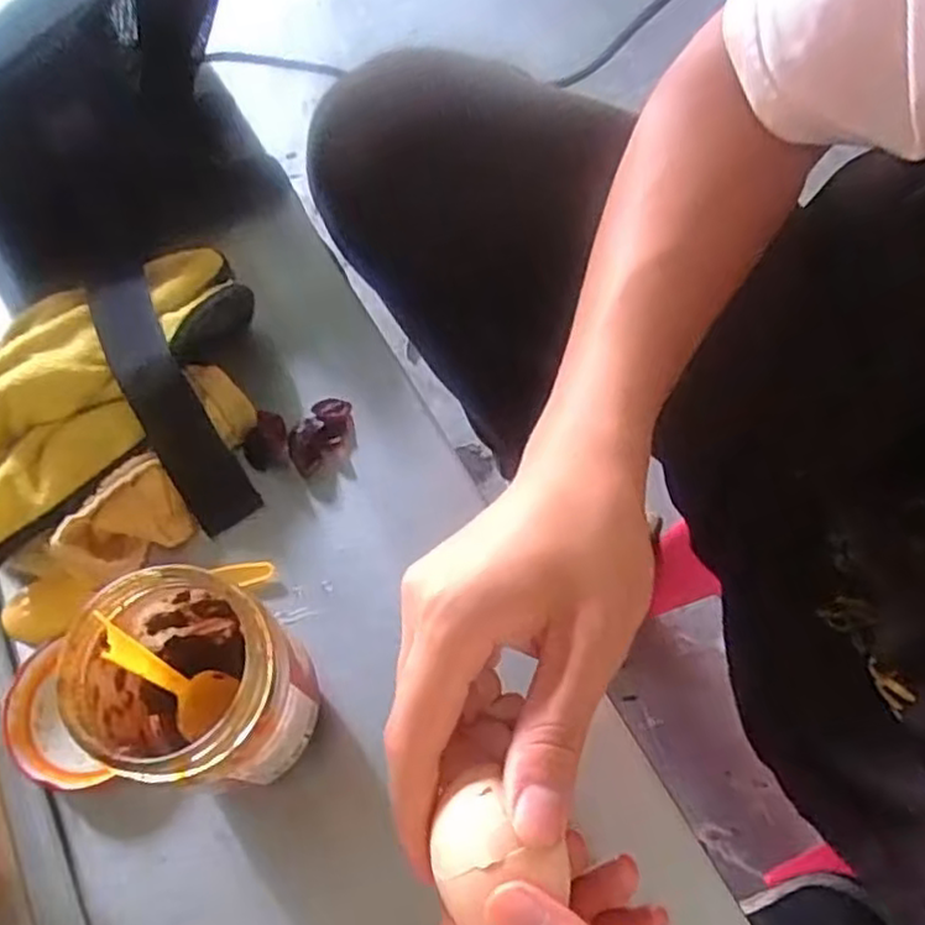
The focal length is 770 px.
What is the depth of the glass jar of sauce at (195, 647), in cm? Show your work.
Opposite edges: (56, 673), (315, 673)
True size ≈ 10.1 cm
Size in the image = 315 - 56 = 259 px
Depth = focal length × true size / size in the image = 770 × 10.1 / 259 = 30.0 cm
